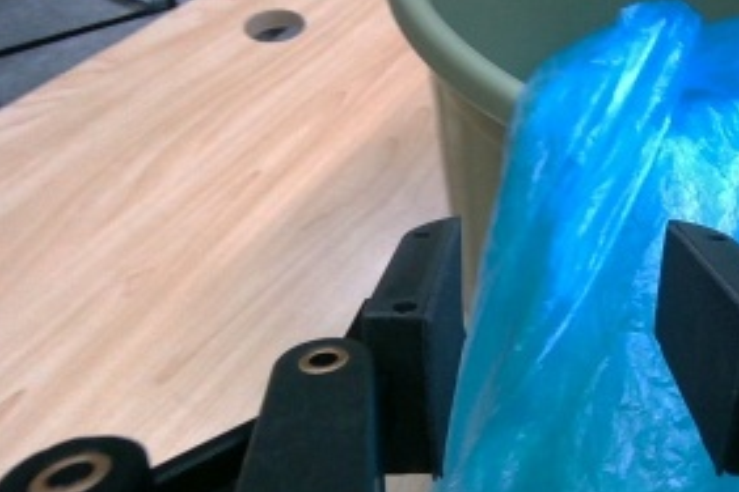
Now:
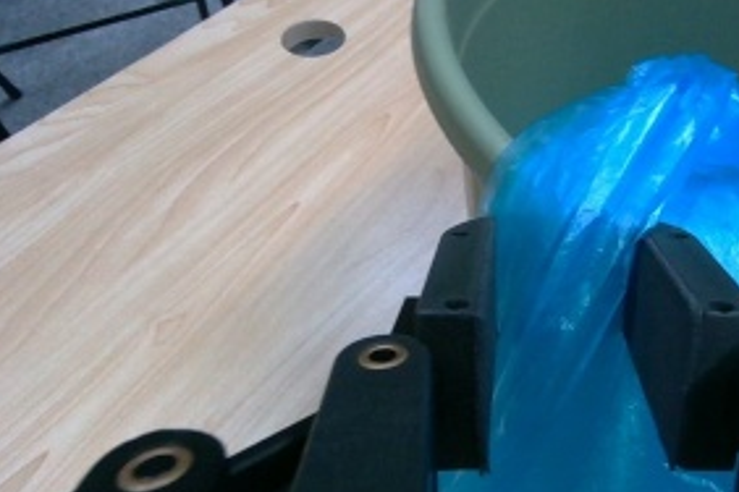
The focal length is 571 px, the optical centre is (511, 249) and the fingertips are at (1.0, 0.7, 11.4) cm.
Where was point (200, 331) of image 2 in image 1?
[167, 282]
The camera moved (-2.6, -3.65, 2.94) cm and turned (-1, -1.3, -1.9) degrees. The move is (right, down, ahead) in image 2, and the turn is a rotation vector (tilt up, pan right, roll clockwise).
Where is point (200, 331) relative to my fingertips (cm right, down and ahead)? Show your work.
In image 1: (167, 282)
Lens distortion: small
Corrected for the turn = (167, 282) rotated by (1, 1.3, 1.9) degrees = (184, 261)
Parallax in y = 261 - 331 = -70 px
Pixels from centre = 261 - 249 = 12 px
Depth = (focal length * move down - pixels from centre * move ahead) / parallax = (571 * (-3.65) - 12 * 2.94) / (-70) = (-2084.15 - 35.28) / (-70) = -2119.43 / (-70) = 30.3 cm
Right of the camera = (x - centre x) * depth / focal length = (200 - 511) * 30.3 / 571 = -16.5 cm
Down from the camera = (y - centre y) * depth / focal length = (331 - 249) * 30.3 / 571 = 4.4 cm
From the fingertips = (right, down, depth) - fingertips = (-16.5, 4.4, 30.3) - (1.0, 0.7, 11.4) = (-17.5, 3.7, 18.9) cm
Is that point where the fingertips would close? no
